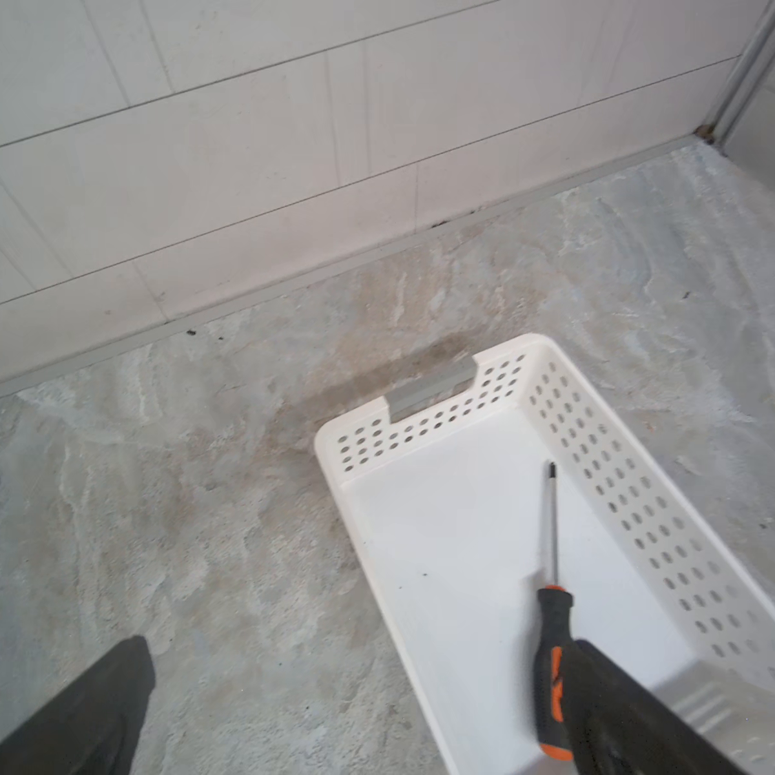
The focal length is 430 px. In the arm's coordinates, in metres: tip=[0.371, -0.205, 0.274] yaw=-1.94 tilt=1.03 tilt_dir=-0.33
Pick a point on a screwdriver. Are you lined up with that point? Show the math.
Screwdriver: pixel (551, 630)
Going straight down, the gripper lands at: (380, 683)
Offset right in the picture ≈ 0.124 m
Offset up in the picture ≈ 0.029 m
Picture right, in the arm's axes = (cos(yaw), sin(yaw)) = (cos(-1.94), sin(-1.94)) = (-0.361, -0.933)
Picture up, in the arm's axes = (-sin(yaw), cos(yaw)) = (0.933, -0.361)
Move = offset right × picture right + offset up × picture up = 0.124 × (-0.361, -0.933) + 0.029 × (0.933, -0.361) = (-0.018, -0.126) m
Target = tip + move = (0.371, -0.205) + (-0.018, -0.126) = (0.353, -0.331) m
Length of the move = √((-0.018)² + (-0.126)²) = 0.127 m
Lined up (within 0.02 m)? 0.127 ≥ 0.02, so no
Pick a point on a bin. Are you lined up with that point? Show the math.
Bin: pixel (627, 511)
Going straight down, the gripper lands at: (380, 683)
Offset right in the picture ≈ 0.191 m
Offset up in the picture ≈ 0.102 m
Picture right, in the arm's axes = (cos(yaw), sin(yaw)) = (cos(-1.94), sin(-1.94)) = (-0.361, -0.933)
Picture up, in the arm's axes = (-sin(yaw), cos(yaw)) = (0.933, -0.361)
Move = offset right × picture right + offset up × picture up = 0.191 × (-0.361, -0.933) + 0.102 × (0.933, -0.361) = (0.026, -0.215) m
Target = tip + move = (0.371, -0.205) + (0.026, -0.215) = (0.397, -0.420) m
Length of the move = √(0.026² + (-0.215)²) = 0.217 m
Lined up (within 0.02 m)? 0.217 ≥ 0.02, so no
